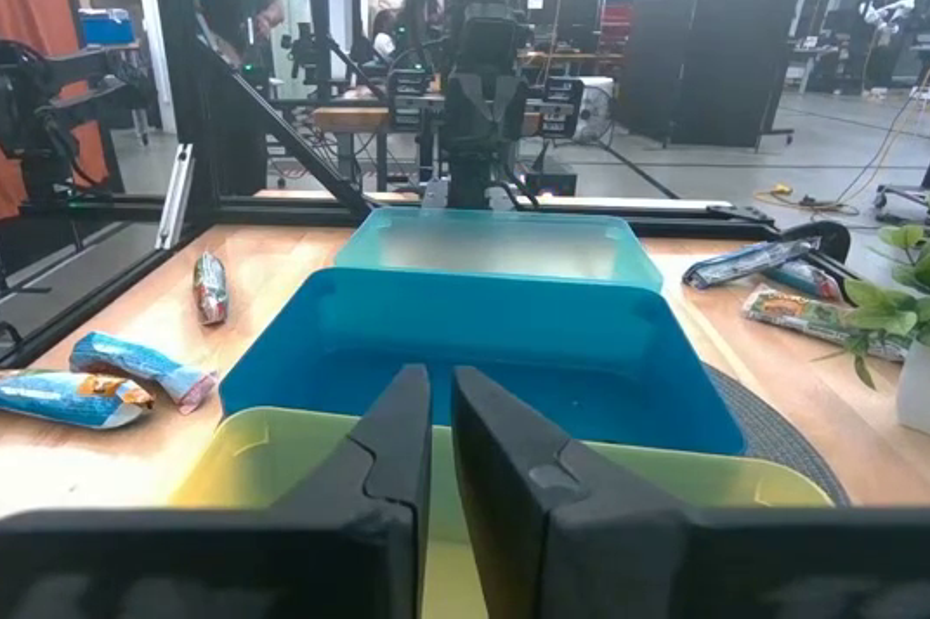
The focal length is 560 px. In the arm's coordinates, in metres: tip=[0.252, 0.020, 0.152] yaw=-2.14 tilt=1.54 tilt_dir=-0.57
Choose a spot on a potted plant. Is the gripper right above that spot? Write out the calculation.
Potted plant: at (903, 314)
Going straight down, the gripper lands: below the picture
Gap right in the picture ~ 0.283 m
Gap up in the picture ~ 0.199 m
Picture right, in the arm's axes = (cos(yaw), sin(yaw)) = (cos(-2.14), sin(-2.14)) = (-0.539, -0.842)
Picture up, in the arm's axes = (-sin(yaw), cos(yaw)) = (0.842, -0.539)
Move = gap right * picture right + gap up * picture up = 0.283 * (-0.539, -0.842) + 0.199 * (0.842, -0.539) = (0.015, -0.346) m
New position = tip + move = (0.252, 0.020) + (0.015, -0.346) = (0.267, -0.326) m
Distance to move = sqrt(0.015**2 + (-0.346)**2) = 0.346 m
Lined up (within 0.02 m)? 0.346 >= 0.02, so no
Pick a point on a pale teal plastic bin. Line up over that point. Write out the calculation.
Pale teal plastic bin: at (571, 247)
Going straight down, the gripper lands: below the picture
Gap right in the picture ~ 0.144 m
Gap up in the picture ~ 0.371 m
Picture right, in the arm's axes = (cos(yaw), sin(yaw)) = (cos(-2.14), sin(-2.14)) = (-0.539, -0.842)
Picture up, in the arm's axes = (-sin(yaw), cos(yaw)) = (0.842, -0.539)
Move = gap right * picture right + gap up * picture up = 0.144 * (-0.539, -0.842) + 0.371 * (0.842, -0.539) = (0.235, -0.321) m
New position = tip + move = (0.252, 0.020) + (0.235, -0.321) = (0.487, -0.301) m
Distance to move = sqrt(0.235**2 + (-0.321)**2) = 0.398 m
Lined up already (within 0.02 m)? 0.398 >= 0.02, so no
